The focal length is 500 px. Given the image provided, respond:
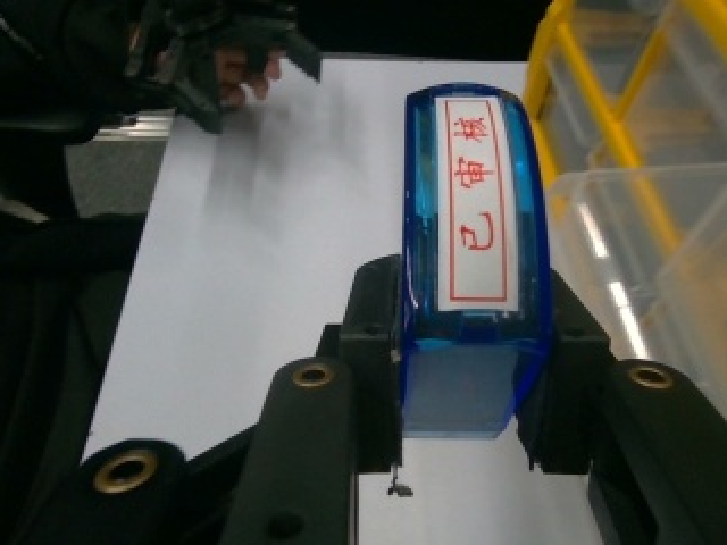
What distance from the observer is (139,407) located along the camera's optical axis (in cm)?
33.5

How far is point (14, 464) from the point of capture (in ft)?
1.123

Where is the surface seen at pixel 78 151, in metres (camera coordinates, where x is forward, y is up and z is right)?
(1.384, 0.327, -0.761)

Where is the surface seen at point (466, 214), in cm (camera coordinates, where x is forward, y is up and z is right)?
(7.6, 0.9, 1.6)

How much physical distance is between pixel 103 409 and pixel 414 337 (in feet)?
1.064

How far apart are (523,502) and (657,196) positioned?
0.203 metres

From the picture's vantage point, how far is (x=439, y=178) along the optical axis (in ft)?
0.258

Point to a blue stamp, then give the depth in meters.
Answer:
(473,260), 0.073 meters

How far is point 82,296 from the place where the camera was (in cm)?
44.9

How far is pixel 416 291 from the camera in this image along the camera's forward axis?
0.243 feet

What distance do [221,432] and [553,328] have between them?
29.1cm

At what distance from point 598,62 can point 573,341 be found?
1.095ft

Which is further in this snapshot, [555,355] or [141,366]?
[141,366]

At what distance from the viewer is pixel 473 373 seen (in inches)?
3.06

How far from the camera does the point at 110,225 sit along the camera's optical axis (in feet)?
1.583

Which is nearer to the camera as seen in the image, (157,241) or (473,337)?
(473,337)

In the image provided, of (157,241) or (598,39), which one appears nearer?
(598,39)

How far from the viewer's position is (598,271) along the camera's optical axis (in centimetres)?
15.3
